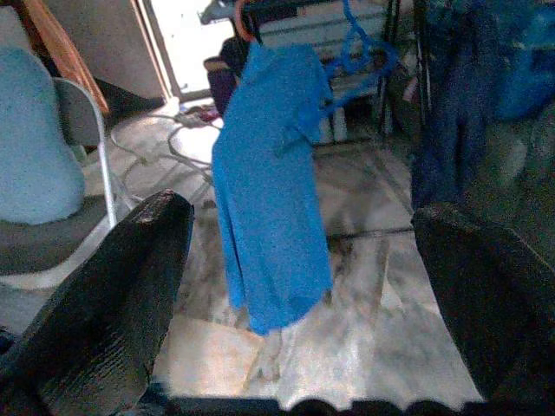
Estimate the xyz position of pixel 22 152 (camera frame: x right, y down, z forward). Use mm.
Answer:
(-631, -124, 867)

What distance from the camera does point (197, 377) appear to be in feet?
3.010

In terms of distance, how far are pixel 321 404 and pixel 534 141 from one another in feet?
3.326

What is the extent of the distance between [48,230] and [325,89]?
2.518 feet

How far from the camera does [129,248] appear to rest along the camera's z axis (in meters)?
0.071

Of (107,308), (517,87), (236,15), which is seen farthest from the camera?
(517,87)

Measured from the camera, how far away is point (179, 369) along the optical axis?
0.944m

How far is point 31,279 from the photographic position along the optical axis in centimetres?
76.1

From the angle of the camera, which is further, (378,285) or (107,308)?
(378,285)

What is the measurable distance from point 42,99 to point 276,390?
0.911 metres

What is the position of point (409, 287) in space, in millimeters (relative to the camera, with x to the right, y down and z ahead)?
(395, 253, 1043)

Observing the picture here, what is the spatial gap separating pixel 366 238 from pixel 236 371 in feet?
2.031

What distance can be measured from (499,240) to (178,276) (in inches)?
2.86

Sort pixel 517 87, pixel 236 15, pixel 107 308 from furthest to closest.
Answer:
pixel 517 87 → pixel 236 15 → pixel 107 308

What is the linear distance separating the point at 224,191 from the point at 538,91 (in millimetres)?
802

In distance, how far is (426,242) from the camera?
0.317 feet

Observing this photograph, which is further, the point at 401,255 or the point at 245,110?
the point at 401,255

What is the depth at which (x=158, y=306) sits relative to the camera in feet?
0.239

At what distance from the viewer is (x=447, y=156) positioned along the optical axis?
60.8 cm

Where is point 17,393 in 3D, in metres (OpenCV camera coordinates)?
(-0.040, 0.030, 0.055)

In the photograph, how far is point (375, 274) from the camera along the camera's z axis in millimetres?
1105

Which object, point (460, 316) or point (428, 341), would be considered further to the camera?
point (428, 341)

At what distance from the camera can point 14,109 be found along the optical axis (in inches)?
33.34
